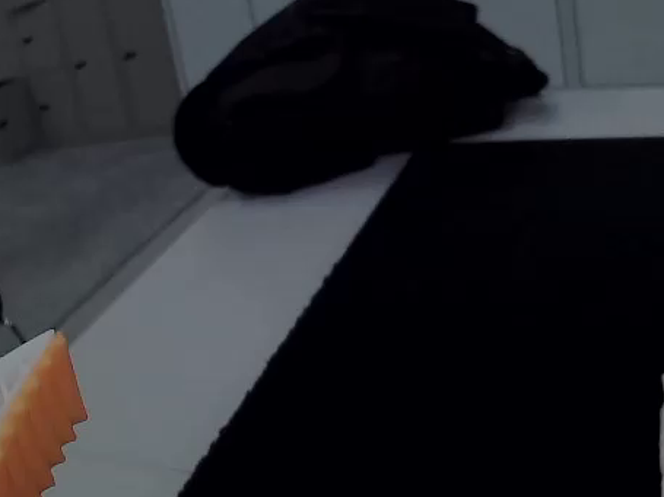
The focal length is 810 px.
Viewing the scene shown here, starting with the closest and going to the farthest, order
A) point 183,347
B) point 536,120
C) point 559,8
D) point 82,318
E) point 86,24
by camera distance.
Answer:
point 183,347 → point 536,120 → point 82,318 → point 559,8 → point 86,24

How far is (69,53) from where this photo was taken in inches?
164.88

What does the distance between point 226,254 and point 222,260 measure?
0.01 m

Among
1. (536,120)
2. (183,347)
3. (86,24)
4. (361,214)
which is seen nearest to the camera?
(183,347)

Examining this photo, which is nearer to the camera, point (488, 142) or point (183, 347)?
point (183, 347)

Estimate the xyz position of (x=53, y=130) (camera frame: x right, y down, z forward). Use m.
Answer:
(-1.673, -0.687, 4.466)

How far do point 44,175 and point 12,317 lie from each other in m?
1.79

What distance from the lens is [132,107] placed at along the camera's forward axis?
4.21m

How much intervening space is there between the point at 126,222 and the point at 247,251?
2.63 metres

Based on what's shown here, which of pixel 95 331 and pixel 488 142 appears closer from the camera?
pixel 95 331

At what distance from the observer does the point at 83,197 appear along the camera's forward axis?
3710 millimetres

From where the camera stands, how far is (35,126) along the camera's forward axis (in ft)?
14.75

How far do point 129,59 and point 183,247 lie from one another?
3557 mm

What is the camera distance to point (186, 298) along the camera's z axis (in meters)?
0.70

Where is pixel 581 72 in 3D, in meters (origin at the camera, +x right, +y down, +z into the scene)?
(1.095, -0.779, 3.353)

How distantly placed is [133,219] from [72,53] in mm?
1447

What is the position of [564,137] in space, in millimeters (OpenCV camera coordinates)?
(268, -128, 897)

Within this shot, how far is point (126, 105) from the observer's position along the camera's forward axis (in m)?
4.22

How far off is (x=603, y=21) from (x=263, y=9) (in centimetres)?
159.6

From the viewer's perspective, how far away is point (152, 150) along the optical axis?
4211 millimetres

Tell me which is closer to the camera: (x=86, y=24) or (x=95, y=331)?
(x=95, y=331)

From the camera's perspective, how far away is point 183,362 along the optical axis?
1.959ft

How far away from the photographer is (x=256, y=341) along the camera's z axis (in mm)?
605
